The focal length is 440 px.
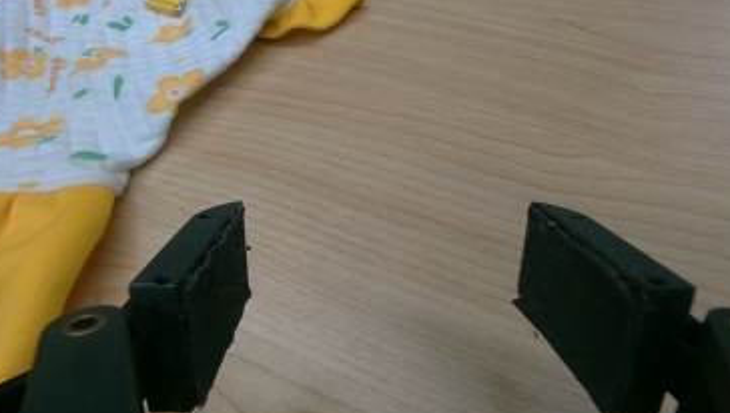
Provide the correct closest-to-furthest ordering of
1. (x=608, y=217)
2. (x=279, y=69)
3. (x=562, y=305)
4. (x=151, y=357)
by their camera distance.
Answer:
(x=151, y=357) < (x=562, y=305) < (x=608, y=217) < (x=279, y=69)

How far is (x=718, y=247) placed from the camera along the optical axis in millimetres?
143

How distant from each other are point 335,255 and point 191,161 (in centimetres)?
8.6

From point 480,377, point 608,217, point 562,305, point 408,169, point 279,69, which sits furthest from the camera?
point 279,69

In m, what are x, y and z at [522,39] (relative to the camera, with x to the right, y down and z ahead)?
(0.080, -0.085, 0.223)

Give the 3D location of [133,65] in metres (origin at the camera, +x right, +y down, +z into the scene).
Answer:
(-0.122, -0.074, 0.222)

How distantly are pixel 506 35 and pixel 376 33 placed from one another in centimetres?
6.8

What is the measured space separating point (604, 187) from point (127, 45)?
0.26 meters

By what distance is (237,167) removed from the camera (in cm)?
18.7

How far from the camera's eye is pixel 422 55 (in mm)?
223

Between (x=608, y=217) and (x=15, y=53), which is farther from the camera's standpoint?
(x=15, y=53)

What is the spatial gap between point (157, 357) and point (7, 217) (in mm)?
144

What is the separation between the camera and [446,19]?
0.24 m

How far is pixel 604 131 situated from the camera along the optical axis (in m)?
0.18

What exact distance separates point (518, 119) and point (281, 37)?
0.465 ft

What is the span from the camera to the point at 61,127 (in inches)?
7.69

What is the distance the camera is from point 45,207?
162 millimetres

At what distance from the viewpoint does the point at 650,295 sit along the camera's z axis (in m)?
0.07

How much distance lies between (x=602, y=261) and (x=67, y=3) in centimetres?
34.2

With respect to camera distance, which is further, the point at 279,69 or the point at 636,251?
the point at 279,69

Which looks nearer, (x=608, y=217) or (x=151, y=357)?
(x=151, y=357)

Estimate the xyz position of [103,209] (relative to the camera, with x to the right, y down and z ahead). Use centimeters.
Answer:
(-10.3, 0.1, 16.7)

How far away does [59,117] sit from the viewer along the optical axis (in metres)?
0.20
